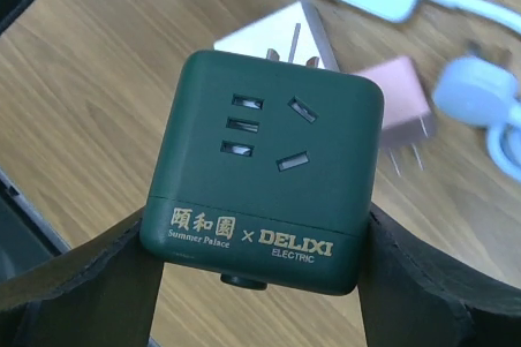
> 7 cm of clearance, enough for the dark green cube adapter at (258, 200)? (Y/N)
Y.
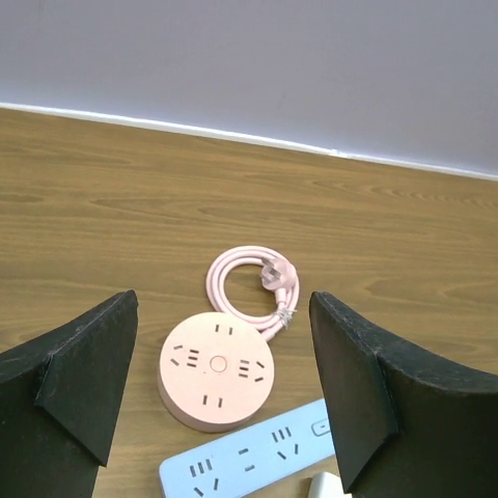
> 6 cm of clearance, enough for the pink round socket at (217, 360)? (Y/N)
N.
